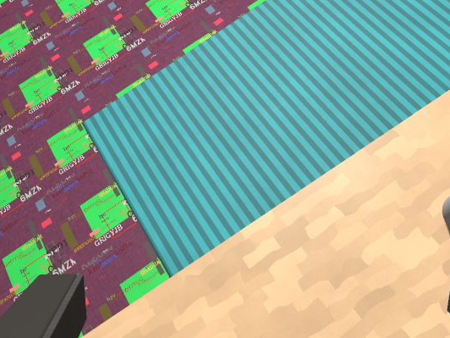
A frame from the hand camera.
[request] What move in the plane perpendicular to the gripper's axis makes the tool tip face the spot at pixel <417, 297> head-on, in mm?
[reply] right 136 millimeters and down 113 millimeters
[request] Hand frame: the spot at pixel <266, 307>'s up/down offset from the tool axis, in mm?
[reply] down 129 millimeters
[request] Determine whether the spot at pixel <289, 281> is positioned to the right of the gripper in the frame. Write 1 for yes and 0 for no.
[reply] 1
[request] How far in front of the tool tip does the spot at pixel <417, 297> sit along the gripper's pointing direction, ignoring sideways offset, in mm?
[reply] 159 millimeters
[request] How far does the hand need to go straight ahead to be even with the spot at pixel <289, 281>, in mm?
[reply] 183 millimeters
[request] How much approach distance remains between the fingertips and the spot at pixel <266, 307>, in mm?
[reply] 175 millimeters
